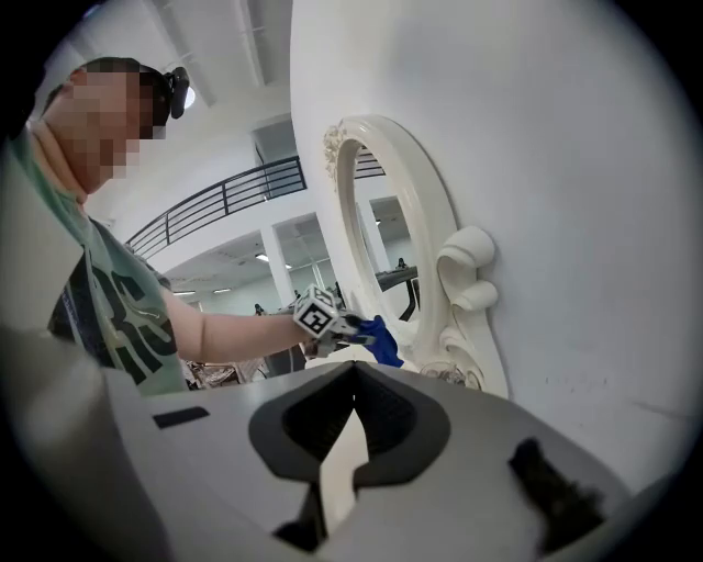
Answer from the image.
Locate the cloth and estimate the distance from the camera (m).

x=383, y=341, 0.34 meters

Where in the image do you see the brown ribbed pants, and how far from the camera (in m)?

I don't see the brown ribbed pants anywhere in the frame.

